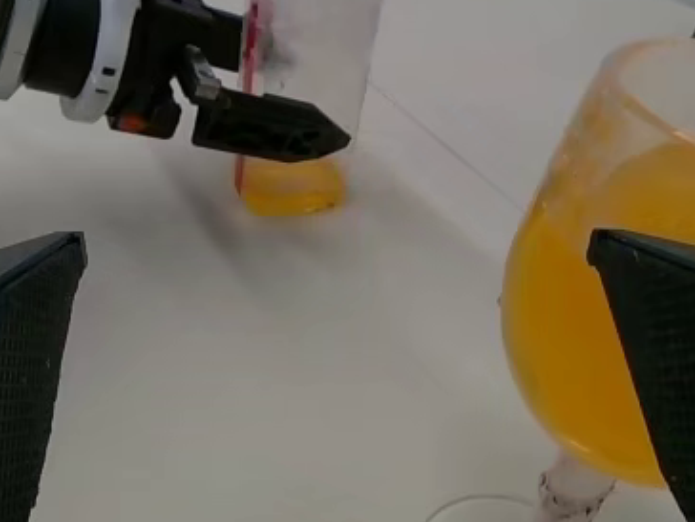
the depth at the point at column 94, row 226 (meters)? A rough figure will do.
0.34 m
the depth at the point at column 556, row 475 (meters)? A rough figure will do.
0.20 m
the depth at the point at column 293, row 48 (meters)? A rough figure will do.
0.32 m
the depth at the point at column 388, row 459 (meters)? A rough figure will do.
0.28 m
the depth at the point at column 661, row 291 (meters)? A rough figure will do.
0.09 m
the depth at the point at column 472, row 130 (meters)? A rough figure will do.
0.47 m
